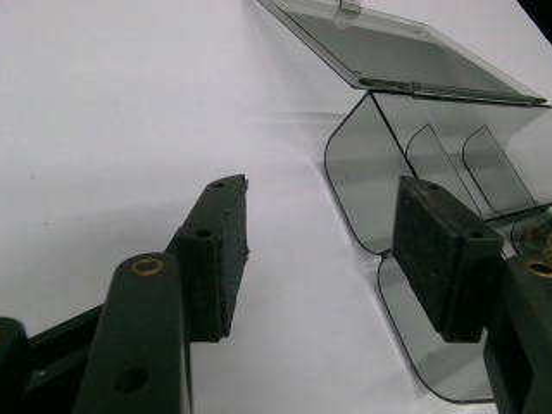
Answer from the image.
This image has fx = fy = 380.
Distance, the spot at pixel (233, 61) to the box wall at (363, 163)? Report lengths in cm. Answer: 8.8 cm
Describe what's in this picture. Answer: Two dark gripper fingers with padded tips reach over a white surface, with a clear smoky plastic container with an open lid on the right.
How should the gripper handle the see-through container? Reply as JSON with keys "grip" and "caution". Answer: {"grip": "light pinch on a side wall", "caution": "the lid is open, so avoid knocking it or stressing the hinge"}
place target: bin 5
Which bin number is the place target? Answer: Bin 5
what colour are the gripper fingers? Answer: Black
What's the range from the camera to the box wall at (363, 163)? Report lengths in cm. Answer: 15.8 cm
